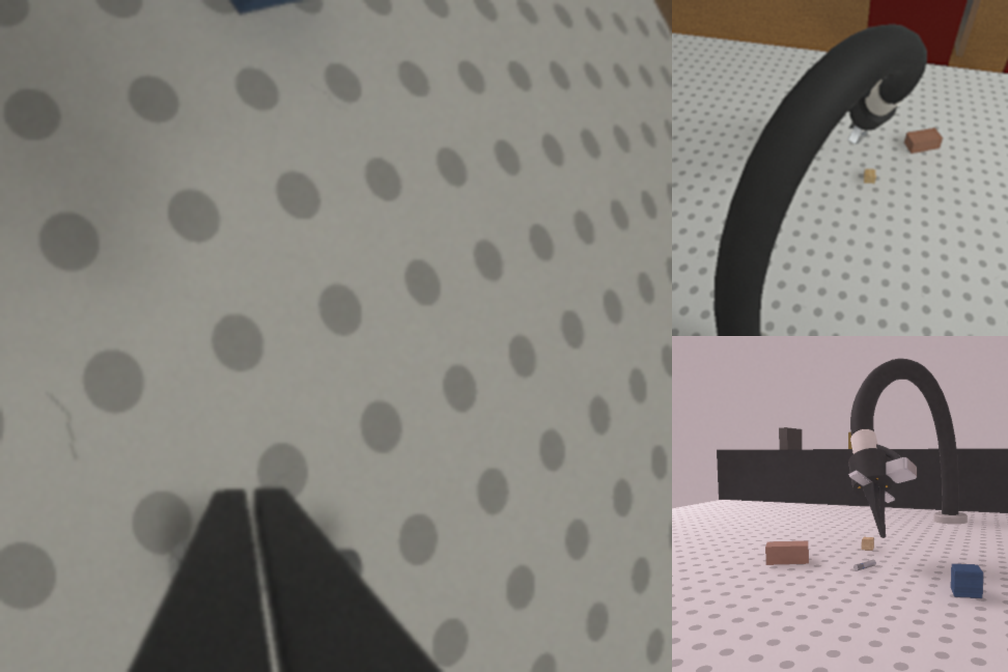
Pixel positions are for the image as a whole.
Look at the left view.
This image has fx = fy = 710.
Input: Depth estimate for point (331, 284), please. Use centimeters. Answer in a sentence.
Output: The estimated depth of point (331, 284) from the camera is 18.6 cm.
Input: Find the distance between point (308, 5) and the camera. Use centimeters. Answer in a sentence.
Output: The estimated depth of point (308, 5) from the camera is 20.6 cm.
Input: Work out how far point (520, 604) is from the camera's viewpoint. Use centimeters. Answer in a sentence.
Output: The z-distance from the camera to point (520, 604) is 20.3 cm.
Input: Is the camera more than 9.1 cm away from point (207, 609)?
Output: Nope
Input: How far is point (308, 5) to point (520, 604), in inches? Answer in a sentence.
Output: Measured in 3D, the distance from point (308, 5) to point (520, 604) is 7.6 in.
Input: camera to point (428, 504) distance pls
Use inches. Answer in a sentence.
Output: Point (428, 504) is at a depth of 7.4 in.
